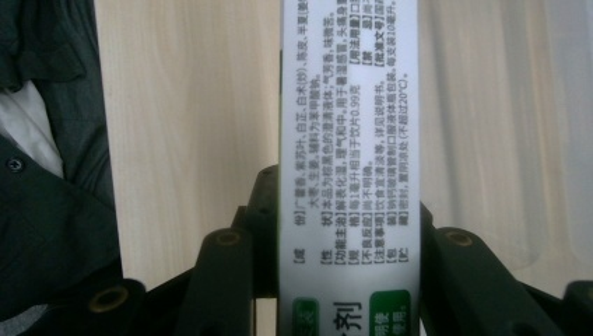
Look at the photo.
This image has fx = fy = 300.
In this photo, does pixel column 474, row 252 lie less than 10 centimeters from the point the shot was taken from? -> Yes
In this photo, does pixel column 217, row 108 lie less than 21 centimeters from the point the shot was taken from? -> No
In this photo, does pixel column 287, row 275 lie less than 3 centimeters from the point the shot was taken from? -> No
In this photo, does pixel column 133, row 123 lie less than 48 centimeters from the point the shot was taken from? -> Yes
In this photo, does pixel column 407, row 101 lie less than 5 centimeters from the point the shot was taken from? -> No
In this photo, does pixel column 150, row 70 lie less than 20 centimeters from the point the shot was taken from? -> No
